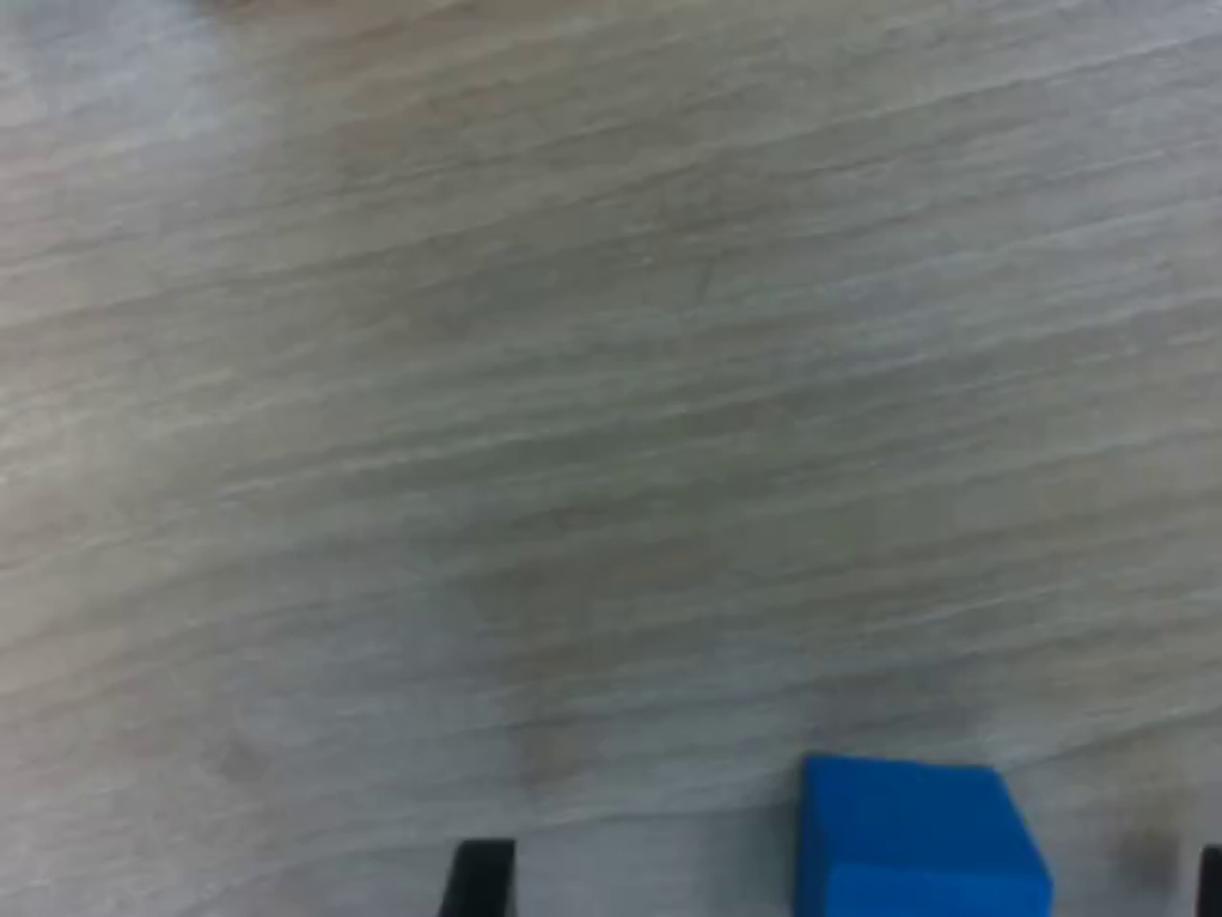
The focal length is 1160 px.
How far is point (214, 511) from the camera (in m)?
0.16
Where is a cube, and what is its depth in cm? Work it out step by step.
Position in the image: (921, 845)
Endpoints: (797, 835), (1030, 835)
Size in pixels = 1030 - 797 = 233 px
Physical size ≈ 2.9 cm
Distance = focal length × physical size / size in pixels = 1160 × 2.9 / 233 = 14.4 cm
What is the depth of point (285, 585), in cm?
15.9
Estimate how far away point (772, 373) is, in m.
0.15
